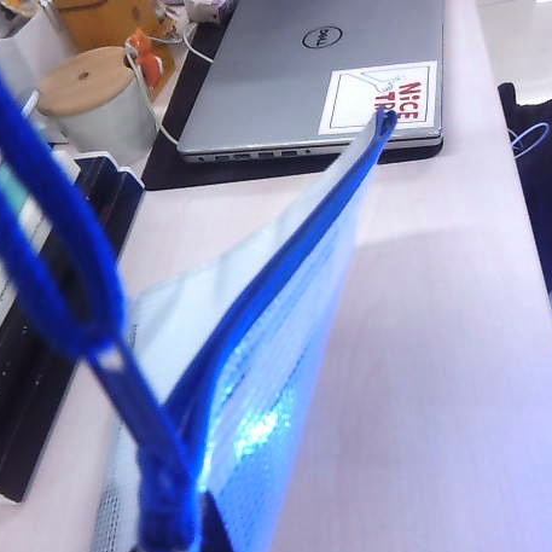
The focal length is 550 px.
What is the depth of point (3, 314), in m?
0.384
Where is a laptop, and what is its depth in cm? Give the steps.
Location: (312, 71)
Opposite edges: (204, 81), (442, 81)
Span in pixels = 442 − 204 = 238 px
Actual span ≈ 22.6 cm
Distance from the camera = focal length × actual span / span in pixels = 550 × 22.6 / 238 = 52.2 cm
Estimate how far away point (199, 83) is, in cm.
59.0
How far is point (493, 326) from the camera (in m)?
0.335
